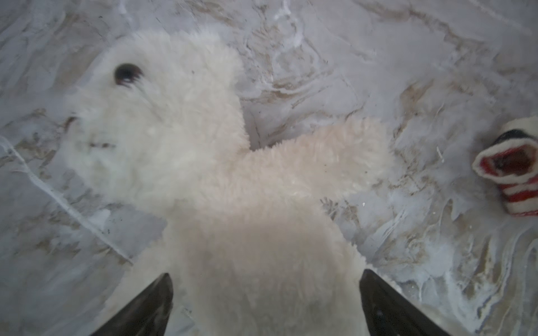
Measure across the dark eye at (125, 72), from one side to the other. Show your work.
Physical span ≈ 1.2 cm
Edge pixels: (122, 64), (131, 83)
Apparent span = √((131 - 122)² + (83 - 64)²) = 21 px
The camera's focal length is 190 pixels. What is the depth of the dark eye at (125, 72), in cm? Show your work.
Depth = focal length · physical span / apparent span = 190 · 1.2 / 21 = 10.9 cm
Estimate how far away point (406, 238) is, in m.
0.191
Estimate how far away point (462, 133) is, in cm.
22.3
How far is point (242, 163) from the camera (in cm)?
12.1
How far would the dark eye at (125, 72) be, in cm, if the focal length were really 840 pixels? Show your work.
Depth = focal length · physical span / apparent span = 840 · 1.2 / 21 = 48.0 cm
